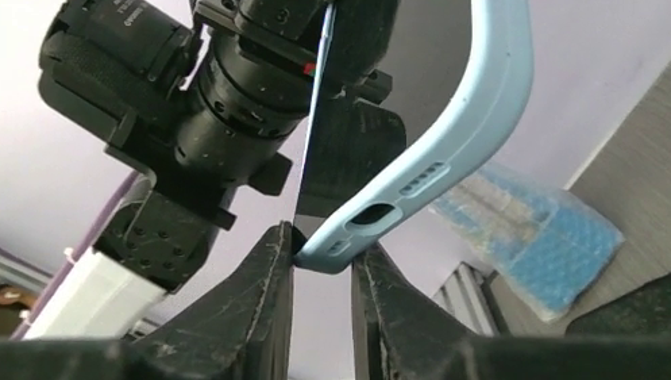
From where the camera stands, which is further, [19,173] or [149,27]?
[19,173]

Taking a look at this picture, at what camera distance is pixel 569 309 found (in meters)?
0.548

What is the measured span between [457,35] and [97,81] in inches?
8.94

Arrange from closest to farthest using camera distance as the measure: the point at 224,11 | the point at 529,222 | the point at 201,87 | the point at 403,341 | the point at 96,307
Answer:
the point at 403,341
the point at 224,11
the point at 201,87
the point at 96,307
the point at 529,222

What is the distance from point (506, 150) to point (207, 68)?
1.702 feet

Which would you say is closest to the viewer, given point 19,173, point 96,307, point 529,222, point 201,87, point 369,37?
point 369,37

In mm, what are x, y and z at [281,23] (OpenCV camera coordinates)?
(-18, -56, 196)

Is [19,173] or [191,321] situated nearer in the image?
[191,321]

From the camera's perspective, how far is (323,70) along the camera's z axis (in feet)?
0.570

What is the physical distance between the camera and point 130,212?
1.049ft

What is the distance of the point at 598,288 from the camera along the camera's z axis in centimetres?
52.9

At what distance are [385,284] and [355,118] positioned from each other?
4.4 cm

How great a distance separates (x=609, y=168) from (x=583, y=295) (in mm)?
143

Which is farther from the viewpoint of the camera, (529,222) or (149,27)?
(529,222)

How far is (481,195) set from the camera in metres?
0.534

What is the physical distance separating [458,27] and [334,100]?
59mm

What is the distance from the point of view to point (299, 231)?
136 mm

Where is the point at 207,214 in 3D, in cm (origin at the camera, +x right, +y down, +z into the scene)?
(-7.1, 1.3, 32.2)

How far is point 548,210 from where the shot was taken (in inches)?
20.95

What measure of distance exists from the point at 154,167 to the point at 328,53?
163 millimetres

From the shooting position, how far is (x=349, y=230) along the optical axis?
0.371 ft

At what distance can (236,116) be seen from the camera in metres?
0.269

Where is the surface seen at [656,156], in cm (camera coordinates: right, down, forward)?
(30.2, -3.2, 54.5)
